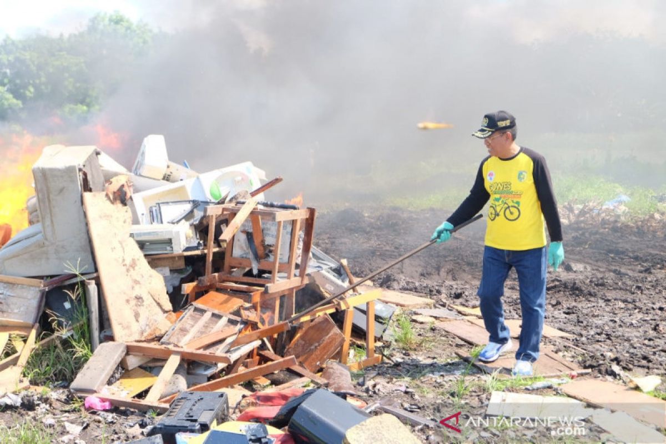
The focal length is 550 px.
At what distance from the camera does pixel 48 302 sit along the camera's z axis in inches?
186

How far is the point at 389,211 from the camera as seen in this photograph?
12.9 metres

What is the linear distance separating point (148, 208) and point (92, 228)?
116cm

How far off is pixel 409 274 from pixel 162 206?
167 inches

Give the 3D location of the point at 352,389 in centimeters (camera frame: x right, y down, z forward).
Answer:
(15, 125, 409)

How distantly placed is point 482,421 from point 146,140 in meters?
5.42

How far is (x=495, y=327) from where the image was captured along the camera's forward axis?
15.3 feet

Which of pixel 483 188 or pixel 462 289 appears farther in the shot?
pixel 462 289

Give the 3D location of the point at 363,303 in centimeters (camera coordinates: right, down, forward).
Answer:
(29, 78, 523)

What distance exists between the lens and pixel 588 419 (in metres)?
3.34

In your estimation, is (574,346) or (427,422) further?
(574,346)

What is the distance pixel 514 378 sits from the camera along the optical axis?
4.14 m

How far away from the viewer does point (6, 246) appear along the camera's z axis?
16.5 ft

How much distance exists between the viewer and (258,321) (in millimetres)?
4613

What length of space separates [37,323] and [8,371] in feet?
1.57

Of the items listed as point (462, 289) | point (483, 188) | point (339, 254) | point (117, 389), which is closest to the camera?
point (117, 389)

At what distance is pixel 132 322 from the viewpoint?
14.7ft

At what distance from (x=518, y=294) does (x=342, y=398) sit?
4.52 meters

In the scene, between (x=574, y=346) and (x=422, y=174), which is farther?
(x=422, y=174)

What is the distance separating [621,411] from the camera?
11.3ft

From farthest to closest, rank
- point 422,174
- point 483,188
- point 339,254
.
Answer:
point 422,174, point 339,254, point 483,188

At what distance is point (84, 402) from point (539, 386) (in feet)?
10.5

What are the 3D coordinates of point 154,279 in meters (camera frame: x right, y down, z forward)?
(-1.59, 0.51, 4.86)
